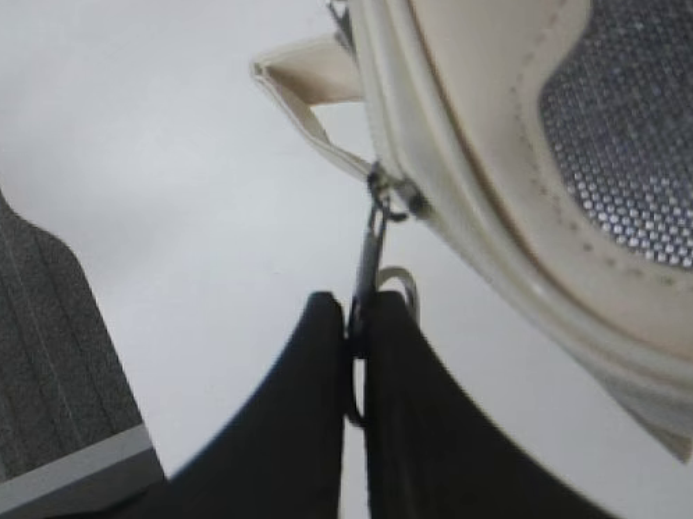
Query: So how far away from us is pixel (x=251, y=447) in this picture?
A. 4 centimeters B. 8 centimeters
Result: B.
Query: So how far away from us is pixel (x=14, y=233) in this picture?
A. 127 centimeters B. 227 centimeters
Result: A.
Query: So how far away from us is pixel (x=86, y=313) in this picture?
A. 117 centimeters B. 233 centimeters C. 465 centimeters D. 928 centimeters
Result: A.
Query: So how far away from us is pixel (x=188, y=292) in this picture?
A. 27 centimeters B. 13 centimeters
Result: A.
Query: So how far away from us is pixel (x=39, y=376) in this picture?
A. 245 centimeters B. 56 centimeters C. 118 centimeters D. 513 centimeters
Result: C.
